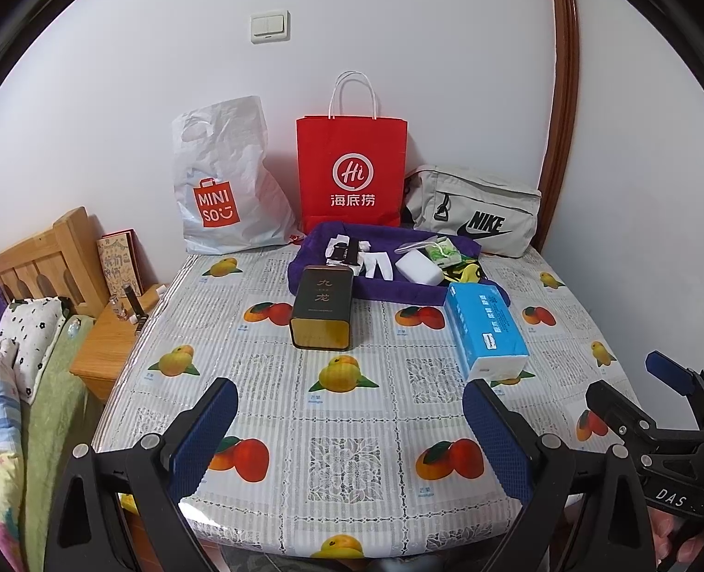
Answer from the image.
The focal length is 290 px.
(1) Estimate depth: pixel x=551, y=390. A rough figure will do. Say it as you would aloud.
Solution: Thirty-three centimetres
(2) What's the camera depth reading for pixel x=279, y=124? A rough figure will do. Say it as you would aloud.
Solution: Fifty-nine centimetres
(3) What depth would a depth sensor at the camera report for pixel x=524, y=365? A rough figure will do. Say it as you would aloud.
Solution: Thirty-four centimetres
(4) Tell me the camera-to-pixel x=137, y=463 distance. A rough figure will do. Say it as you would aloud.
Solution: Five centimetres
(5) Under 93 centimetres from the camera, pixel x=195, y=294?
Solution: Yes
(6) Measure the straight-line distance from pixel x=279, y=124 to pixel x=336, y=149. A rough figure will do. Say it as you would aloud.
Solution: Nineteen centimetres
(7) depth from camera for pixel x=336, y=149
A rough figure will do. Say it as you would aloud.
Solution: Fifty-three centimetres
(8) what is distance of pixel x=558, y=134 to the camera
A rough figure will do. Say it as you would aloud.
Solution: Fifty-eight centimetres
